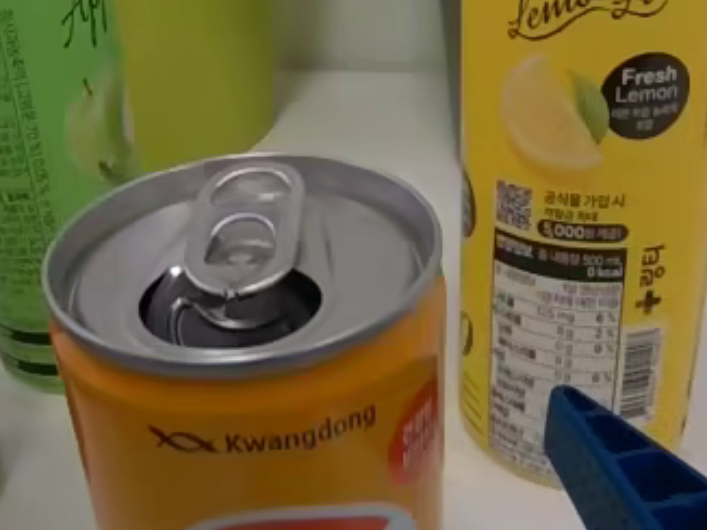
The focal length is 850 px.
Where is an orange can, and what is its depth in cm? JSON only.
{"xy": [261, 498], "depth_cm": 9.7}
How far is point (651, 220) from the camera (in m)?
0.192
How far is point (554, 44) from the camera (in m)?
0.181
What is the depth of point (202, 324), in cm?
10.2
